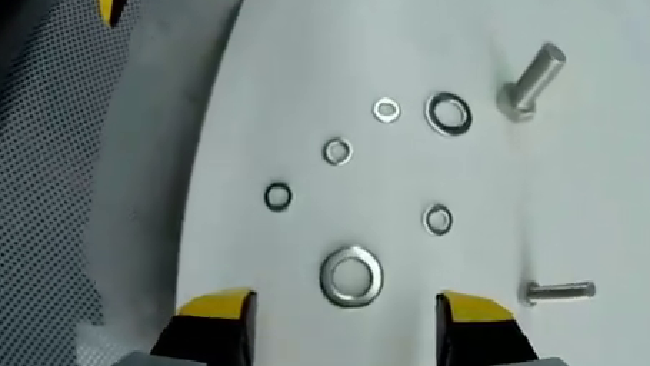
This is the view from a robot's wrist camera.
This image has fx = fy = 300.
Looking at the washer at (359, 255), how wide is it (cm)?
about 3.4 cm
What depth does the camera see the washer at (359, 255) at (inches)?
about 6.5 in
